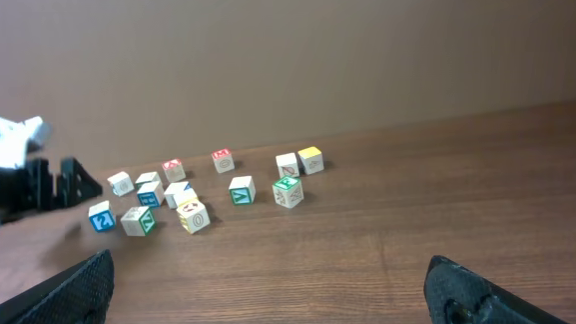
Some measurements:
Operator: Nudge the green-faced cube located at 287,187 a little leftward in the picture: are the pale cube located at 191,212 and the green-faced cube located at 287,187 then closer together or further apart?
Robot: closer together
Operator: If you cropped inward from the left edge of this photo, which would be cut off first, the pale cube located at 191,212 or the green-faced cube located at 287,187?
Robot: the pale cube
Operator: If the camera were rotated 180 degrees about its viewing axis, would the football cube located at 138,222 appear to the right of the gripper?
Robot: yes
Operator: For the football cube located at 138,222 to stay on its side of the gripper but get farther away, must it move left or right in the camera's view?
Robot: left
